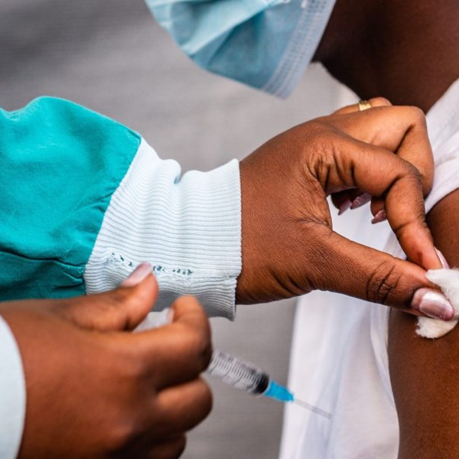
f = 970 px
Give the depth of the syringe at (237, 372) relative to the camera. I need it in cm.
39.6 cm
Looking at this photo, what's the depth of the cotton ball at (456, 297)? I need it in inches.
15.0 in
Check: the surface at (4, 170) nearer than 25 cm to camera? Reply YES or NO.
NO
